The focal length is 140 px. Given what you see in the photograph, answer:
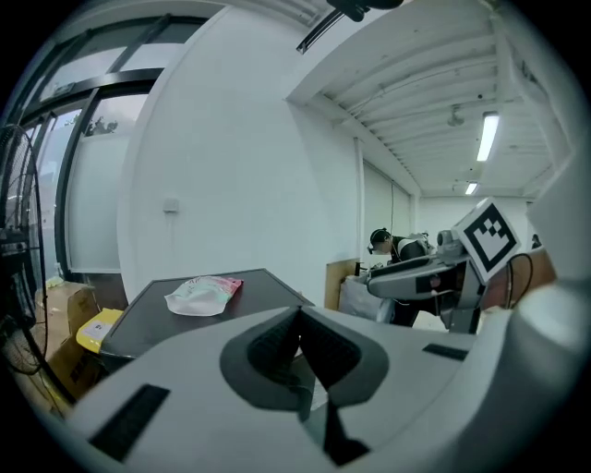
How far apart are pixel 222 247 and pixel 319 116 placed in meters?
1.70

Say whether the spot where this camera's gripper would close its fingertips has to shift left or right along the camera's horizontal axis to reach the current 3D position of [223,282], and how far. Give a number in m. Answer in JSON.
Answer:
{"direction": "left", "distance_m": 0.253}

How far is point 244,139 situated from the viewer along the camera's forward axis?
902mm

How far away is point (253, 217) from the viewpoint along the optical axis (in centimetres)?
100.1

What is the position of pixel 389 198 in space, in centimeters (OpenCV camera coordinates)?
(210.9, -86.1, 268.7)

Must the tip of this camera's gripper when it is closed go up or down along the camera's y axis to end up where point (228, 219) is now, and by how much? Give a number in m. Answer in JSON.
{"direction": "up", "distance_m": 0.174}

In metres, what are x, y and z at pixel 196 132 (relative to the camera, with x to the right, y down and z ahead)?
(-0.686, -0.730, 0.714)

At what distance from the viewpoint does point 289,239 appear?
1183 mm

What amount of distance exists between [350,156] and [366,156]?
0.67 meters

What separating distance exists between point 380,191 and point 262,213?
8.232ft

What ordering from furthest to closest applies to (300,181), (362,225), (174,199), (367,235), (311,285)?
1. (367,235)
2. (362,225)
3. (311,285)
4. (300,181)
5. (174,199)

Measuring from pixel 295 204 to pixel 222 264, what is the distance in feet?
2.50

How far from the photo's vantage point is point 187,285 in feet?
1.23

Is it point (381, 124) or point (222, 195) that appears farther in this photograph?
point (381, 124)

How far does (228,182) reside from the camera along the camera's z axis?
0.88 meters

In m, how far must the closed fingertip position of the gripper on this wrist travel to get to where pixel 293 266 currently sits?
1.13

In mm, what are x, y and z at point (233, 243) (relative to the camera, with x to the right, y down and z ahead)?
(-433, 47, 937)

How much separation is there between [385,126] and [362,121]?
372mm

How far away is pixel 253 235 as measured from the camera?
101.3cm

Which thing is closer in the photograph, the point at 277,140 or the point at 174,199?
the point at 174,199

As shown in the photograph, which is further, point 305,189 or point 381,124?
point 381,124

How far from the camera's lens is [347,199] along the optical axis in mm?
1598

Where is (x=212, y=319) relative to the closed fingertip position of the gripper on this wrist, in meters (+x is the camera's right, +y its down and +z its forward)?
(-0.229, 0.170, 0.203)

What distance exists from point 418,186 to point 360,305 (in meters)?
4.65

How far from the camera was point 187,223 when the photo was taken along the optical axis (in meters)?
0.77

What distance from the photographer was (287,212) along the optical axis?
1.16 metres

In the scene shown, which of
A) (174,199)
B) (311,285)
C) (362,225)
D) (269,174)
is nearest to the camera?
(174,199)
